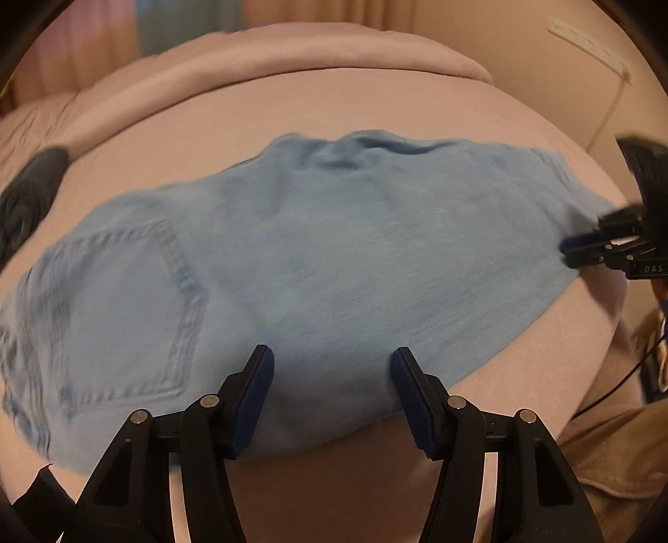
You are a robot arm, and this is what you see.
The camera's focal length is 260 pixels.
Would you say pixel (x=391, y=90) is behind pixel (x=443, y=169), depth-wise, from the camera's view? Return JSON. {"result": true}
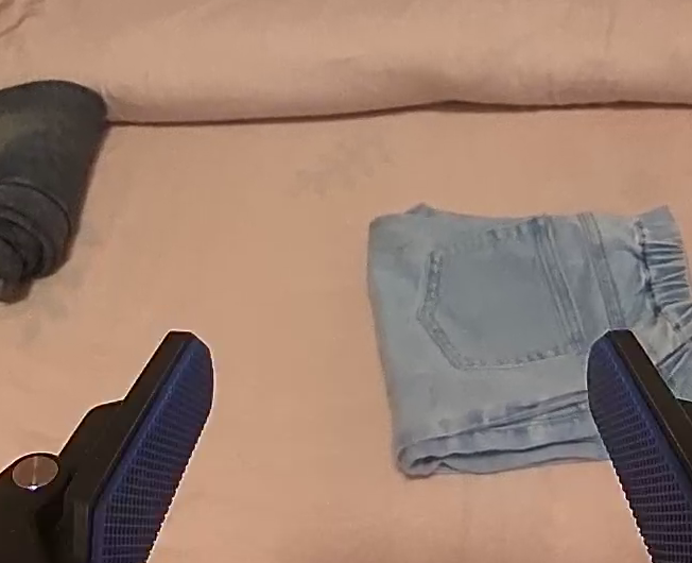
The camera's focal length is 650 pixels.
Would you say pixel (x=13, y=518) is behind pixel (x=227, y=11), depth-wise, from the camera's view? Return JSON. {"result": false}
